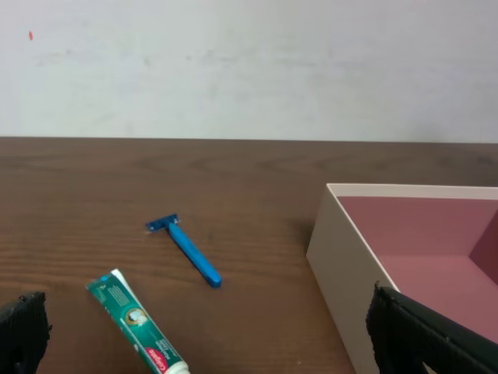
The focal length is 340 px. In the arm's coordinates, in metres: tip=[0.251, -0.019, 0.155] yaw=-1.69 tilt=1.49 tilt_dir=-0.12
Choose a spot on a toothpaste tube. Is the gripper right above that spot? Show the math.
Toothpaste tube: pixel (110, 290)
Spot straight below the gripper: below the picture
Error right in the picture ≈ -0.068 m
Error up in the picture ≈ 0.145 m
Picture right, in the arm's axes = (cos(yaw), sin(yaw)) = (cos(-1.69), sin(-1.69)) = (-0.119, -0.993)
Picture up, in the arm's axes = (-sin(yaw), cos(yaw)) = (0.993, -0.119)
Move = error right × picture right + error up × picture up = -0.068 × (-0.119, -0.993) + 0.145 × (0.993, -0.119) = (0.152, 0.050) m
Target = tip + move = (0.251, -0.019) + (0.152, 0.050) = (0.403, 0.031) m
Length of the move = √(0.152² + 0.050²) = 0.160 m
Lined up (within 0.02 m)? 0.160 ≥ 0.02, so no
